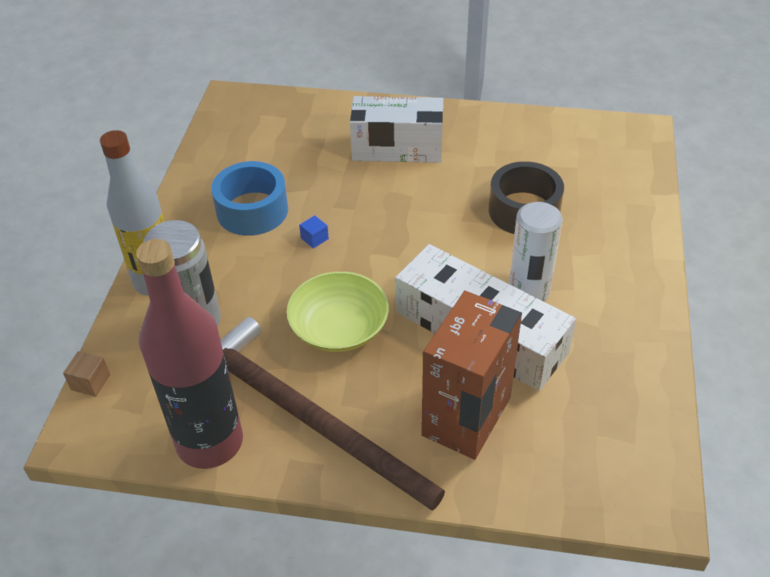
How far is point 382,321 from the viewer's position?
3.630ft

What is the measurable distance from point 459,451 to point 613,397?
0.642 ft

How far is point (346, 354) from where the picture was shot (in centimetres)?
110.6

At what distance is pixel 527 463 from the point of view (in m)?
0.999

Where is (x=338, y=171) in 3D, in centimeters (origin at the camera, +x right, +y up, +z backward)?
(-6.8, 17.0, -133.3)

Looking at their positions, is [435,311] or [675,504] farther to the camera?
[435,311]

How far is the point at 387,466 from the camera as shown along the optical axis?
0.973 m

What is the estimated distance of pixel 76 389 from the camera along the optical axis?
3.520ft

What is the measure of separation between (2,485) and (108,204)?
4.023 ft

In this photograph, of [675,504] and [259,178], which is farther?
[259,178]

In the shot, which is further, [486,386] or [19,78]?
[19,78]

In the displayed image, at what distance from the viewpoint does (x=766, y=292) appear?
2385mm

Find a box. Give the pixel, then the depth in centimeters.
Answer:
[396, 129], 130.1 centimeters

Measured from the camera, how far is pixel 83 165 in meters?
2.786

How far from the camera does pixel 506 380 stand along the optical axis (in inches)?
39.31

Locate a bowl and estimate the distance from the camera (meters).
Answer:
(338,311), 1.147 meters

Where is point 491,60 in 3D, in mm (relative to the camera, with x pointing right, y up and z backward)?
(361, 775, -3116)

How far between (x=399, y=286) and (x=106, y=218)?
173.4 centimetres

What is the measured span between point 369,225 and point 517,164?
22.1 centimetres
